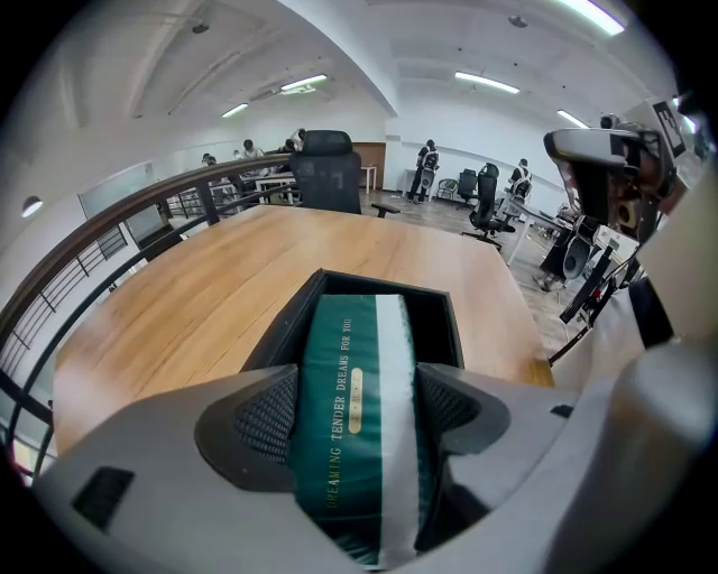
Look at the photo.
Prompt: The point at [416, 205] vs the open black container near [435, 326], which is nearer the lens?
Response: I'd say the open black container near [435, 326].

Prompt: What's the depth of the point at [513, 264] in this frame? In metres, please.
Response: Approximately 1.77 meters.

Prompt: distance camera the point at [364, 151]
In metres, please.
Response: The depth is 4.15 meters.

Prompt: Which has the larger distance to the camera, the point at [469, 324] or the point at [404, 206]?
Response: Probably the point at [404, 206].

